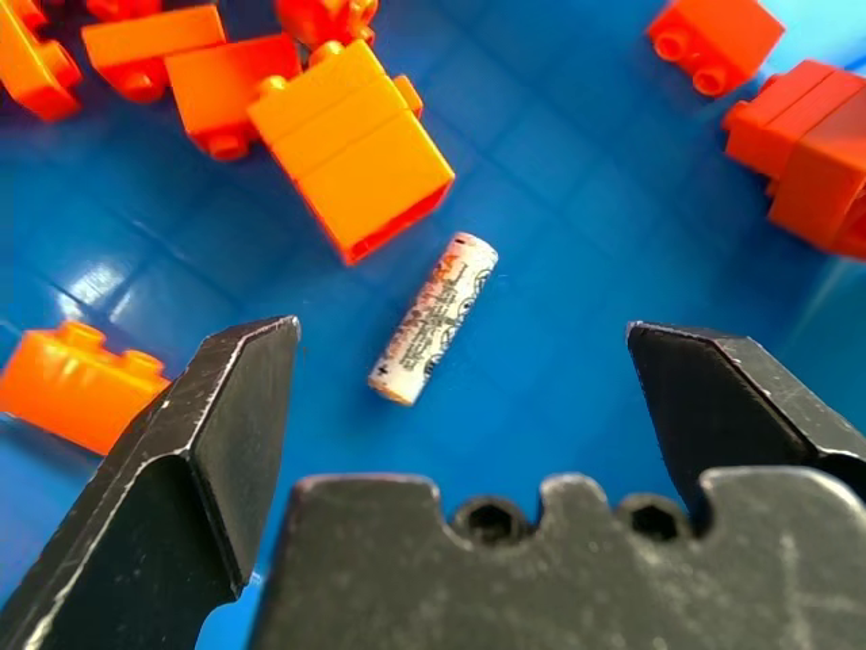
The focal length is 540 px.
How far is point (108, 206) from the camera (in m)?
0.139
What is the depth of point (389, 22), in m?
0.155
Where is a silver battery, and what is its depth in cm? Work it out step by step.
Pixel: (435, 317)
Opposite edges: (386, 397), (481, 240)
Apparent size = √((481 − 386)² + (397 − 240)²) = 184 px
Real size ≈ 4.9 cm
Depth = focal length × real size ÷ apparent size = 540 × 4.9 ÷ 184 = 14.4 cm
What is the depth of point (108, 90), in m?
0.139
